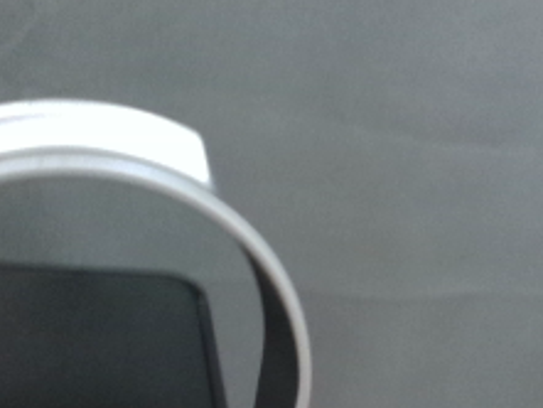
**Question:** Which is farther away in this picture, the surface at (x=168, y=192) or the surface at (x=386, y=345)?
**Answer:** The surface at (x=386, y=345)

**Question:** How far away from the viewer does the surface at (x=42, y=271) sit?
**Answer:** 329 mm

**Question:** Estimate the distance that separates the surface at (x=148, y=104) and the surface at (x=42, y=271).
**Answer:** 166 mm

**Question:** What's the range from the camera to the surface at (x=313, y=156)?
**Answer:** 517 mm

**Question:** Guess how far the surface at (x=318, y=202) is from the lens.
**Answer:** 531 mm

**Question:** What's the depth of the surface at (x=148, y=104) in this frame?
**Answer:** 467 mm

